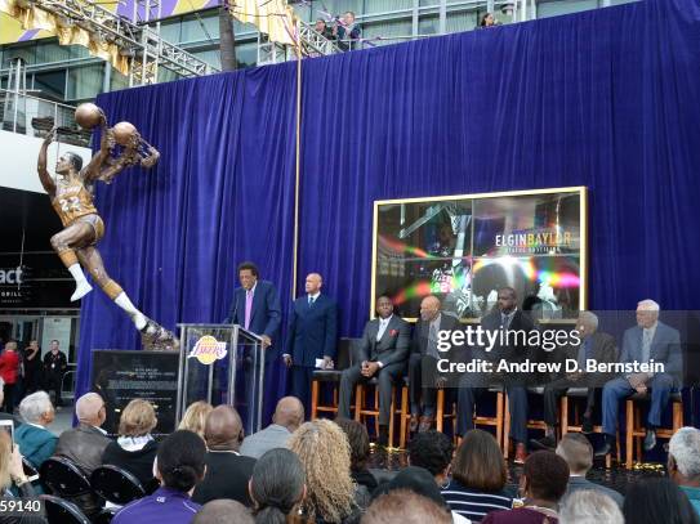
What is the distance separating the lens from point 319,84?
28.9 feet

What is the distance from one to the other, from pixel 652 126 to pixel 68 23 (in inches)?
263

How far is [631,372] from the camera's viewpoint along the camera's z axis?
19.8 feet

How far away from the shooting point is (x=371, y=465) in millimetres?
5941

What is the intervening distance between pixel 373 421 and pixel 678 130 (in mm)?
3695

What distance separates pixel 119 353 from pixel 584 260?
14.5 ft

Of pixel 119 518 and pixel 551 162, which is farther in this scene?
pixel 551 162

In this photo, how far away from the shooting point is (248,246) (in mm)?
8946

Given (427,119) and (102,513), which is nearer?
(102,513)

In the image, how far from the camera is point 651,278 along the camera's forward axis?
22.2 feet

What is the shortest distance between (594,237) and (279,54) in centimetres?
731

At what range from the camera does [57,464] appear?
12.1 ft

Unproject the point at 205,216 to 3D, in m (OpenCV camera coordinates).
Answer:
(-1.61, -0.50, 9.27)

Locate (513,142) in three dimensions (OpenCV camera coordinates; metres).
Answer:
(1.48, -1.09, 7.55)

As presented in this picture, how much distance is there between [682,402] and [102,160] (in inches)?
258

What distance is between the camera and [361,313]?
26.7 feet

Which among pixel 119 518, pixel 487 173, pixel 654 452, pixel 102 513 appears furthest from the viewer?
pixel 487 173

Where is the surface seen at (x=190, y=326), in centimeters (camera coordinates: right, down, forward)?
(-137, 55, 716)

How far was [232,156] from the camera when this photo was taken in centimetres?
921

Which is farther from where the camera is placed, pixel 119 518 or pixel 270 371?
pixel 270 371

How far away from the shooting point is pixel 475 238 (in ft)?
25.1

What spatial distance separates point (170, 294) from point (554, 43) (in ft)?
16.0

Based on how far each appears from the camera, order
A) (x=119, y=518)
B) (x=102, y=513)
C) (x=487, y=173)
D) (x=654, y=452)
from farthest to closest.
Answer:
1. (x=487, y=173)
2. (x=654, y=452)
3. (x=102, y=513)
4. (x=119, y=518)
